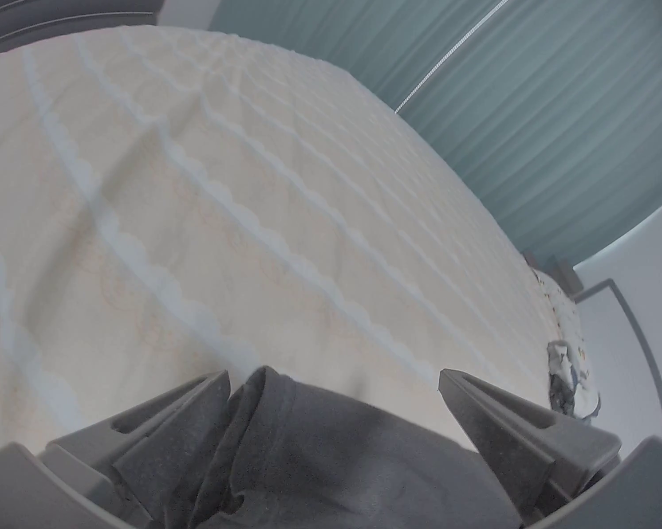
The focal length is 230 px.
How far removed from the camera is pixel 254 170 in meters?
0.193

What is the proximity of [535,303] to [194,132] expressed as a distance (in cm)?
107.2

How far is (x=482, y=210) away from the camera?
0.871 metres

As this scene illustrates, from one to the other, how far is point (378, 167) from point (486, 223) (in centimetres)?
63.9

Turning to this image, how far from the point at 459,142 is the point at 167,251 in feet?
5.060

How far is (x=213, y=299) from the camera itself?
122 mm

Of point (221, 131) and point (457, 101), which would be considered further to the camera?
point (457, 101)

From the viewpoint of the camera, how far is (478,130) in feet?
3.551

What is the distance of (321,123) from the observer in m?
0.339

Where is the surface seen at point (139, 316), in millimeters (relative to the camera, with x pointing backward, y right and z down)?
(-94, -96, 26)

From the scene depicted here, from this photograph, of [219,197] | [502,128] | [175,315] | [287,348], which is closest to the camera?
[175,315]

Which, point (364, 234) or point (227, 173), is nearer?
point (227, 173)

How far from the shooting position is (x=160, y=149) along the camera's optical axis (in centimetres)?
14.3

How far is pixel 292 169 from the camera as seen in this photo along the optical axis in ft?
0.742

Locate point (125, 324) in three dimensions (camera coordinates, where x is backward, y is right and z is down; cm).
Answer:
(-8.8, -10.1, 2.9)

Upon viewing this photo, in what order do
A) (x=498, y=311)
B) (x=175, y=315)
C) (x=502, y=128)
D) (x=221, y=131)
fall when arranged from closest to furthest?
(x=175, y=315)
(x=221, y=131)
(x=498, y=311)
(x=502, y=128)

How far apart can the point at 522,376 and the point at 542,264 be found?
1.633 metres

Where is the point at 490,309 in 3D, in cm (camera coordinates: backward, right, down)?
(-35.8, 28.7, 8.1)

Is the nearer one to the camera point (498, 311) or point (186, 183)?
point (186, 183)

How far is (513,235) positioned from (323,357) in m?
1.769

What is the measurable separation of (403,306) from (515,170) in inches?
59.84

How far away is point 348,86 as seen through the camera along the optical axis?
2.270 ft

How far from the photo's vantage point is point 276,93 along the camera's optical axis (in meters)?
0.316
